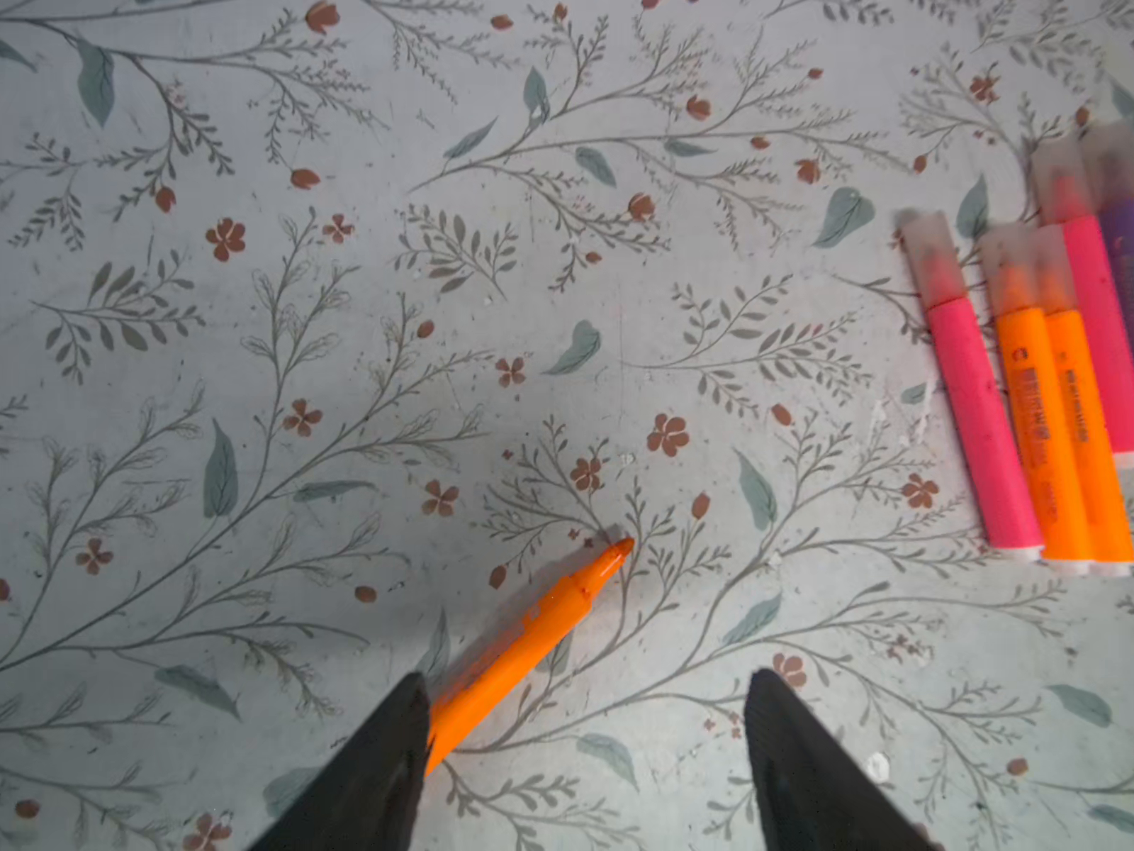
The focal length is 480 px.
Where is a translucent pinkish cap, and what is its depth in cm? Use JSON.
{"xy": [928, 243], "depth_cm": 20.1}
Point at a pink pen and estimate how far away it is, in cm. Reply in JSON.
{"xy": [966, 367], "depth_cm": 19.1}
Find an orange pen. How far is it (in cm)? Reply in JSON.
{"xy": [1103, 501], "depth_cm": 18.3}
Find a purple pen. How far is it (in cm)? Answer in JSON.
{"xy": [1108, 143], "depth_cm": 21.4}
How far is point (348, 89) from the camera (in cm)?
21.0
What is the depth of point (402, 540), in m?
0.18
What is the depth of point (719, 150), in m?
0.21
